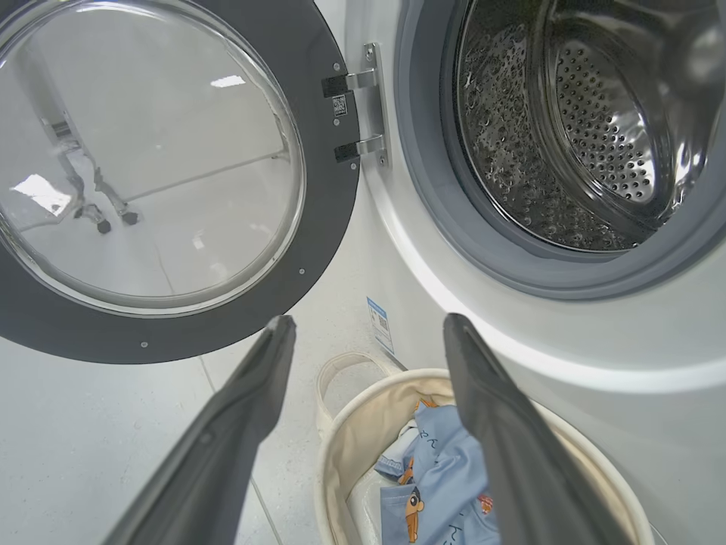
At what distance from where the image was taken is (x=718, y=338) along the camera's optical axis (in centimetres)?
25.1

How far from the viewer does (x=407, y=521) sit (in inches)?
13.10

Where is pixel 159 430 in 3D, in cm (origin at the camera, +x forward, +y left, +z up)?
(74.4, 41.4, -32.0)

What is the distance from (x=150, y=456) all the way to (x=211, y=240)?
49.9cm

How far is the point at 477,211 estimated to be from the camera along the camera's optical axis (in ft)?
1.605

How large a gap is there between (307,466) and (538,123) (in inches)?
28.84

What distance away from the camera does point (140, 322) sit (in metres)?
0.462

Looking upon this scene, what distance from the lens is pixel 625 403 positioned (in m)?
0.317

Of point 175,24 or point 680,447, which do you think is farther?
point 175,24

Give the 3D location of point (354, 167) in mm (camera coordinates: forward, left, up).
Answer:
(509, 11, 139)

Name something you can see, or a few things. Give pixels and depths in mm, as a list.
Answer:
- washing machine [645, 341]: 303 mm

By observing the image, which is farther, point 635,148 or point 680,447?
point 635,148

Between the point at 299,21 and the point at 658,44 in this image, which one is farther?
the point at 658,44

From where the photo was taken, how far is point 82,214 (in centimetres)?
39.8

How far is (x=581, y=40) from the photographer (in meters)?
0.611

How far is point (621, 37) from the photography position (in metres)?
0.566

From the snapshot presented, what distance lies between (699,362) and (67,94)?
0.582m

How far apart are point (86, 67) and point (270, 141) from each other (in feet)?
0.580
